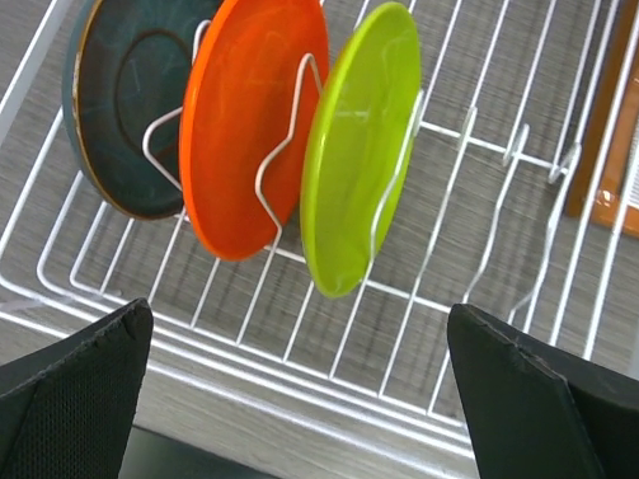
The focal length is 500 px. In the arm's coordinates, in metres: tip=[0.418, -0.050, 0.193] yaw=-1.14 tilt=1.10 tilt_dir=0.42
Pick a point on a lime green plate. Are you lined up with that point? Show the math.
Lime green plate: at (360, 144)
Where the gripper would land if lowered straight down: (301, 342)
Error right in the picture ≈ 0.027 m
Error up in the picture ≈ 0.090 m
Picture right, in the arm's axes = (cos(yaw), sin(yaw)) = (cos(-1.14), sin(-1.14)) = (0.418, -0.909)
Picture up, in the arm's axes = (-sin(yaw), cos(yaw)) = (0.909, 0.418)
Move = error right * picture right + error up * picture up = 0.027 * (0.418, -0.909) + 0.090 * (0.909, 0.418) = (0.093, 0.013) m
New position = tip + move = (0.418, -0.050) + (0.093, 0.013) = (0.511, -0.037) m
Length of the move = sqrt(0.093^2 + 0.013^2) = 0.094 m
Lined up (within 0.02 m)? 0.094 >= 0.02, so no
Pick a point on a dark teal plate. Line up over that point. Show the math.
Dark teal plate: at (125, 87)
Where the gripper would land if lowered straight down: (301, 342)
Error right in the picture ≈ -0.088 m
Error up in the picture ≈ 0.120 m
Picture right, in the arm's axes = (cos(yaw), sin(yaw)) = (cos(-1.14), sin(-1.14)) = (0.418, -0.909)
Picture up, in the arm's axes = (-sin(yaw), cos(yaw)) = (0.909, 0.418)
Move = error right * picture right + error up * picture up = -0.088 * (0.418, -0.909) + 0.120 * (0.909, 0.418) = (0.072, 0.130) m
New position = tip + move = (0.418, -0.050) + (0.072, 0.130) = (0.490, 0.080) m
Length of the move = sqrt(0.072^2 + 0.130^2) = 0.149 m
Lined up before moving (within 0.02 m)? 0.149 >= 0.02, so no
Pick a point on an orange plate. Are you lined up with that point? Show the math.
Orange plate: at (252, 106)
Where the gripper would land if lowered straight down: (301, 342)
Error right in the picture ≈ -0.026 m
Error up in the picture ≈ 0.111 m
Picture right, in the arm's axes = (cos(yaw), sin(yaw)) = (cos(-1.14), sin(-1.14)) = (0.418, -0.909)
Picture up, in the arm's axes = (-sin(yaw), cos(yaw)) = (0.909, 0.418)
Move = error right * picture right + error up * picture up = -0.026 * (0.418, -0.909) + 0.111 * (0.909, 0.418) = (0.090, 0.070) m
New position = tip + move = (0.418, -0.050) + (0.090, 0.070) = (0.508, 0.020) m
Length of the move = sqrt(0.090^2 + 0.070^2) = 0.114 m
Lined up (within 0.02 m)? 0.114 >= 0.02, so no
